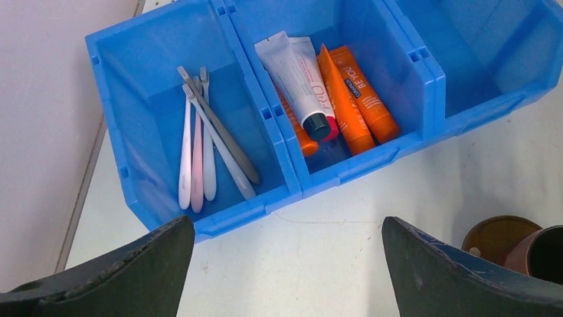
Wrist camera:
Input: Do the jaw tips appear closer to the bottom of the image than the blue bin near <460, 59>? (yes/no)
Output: Yes.
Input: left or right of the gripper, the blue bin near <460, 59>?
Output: Right.
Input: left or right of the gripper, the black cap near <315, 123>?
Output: Right.
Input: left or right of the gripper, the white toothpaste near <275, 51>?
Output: Left.
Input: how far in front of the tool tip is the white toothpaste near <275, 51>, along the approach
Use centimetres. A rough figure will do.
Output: 32 cm.
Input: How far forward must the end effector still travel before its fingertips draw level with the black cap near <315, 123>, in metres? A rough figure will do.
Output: 0.20 m.
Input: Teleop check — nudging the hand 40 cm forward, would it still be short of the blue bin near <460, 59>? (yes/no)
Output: No.
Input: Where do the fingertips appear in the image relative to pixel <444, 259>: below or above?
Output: Above.
